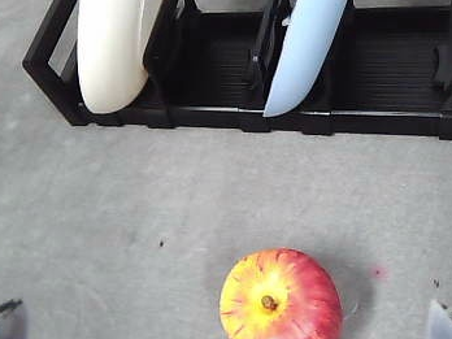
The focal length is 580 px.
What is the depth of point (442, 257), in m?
0.38
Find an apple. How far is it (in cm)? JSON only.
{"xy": [281, 318], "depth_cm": 32.6}
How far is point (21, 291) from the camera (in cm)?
44.7
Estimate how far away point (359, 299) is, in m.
0.38
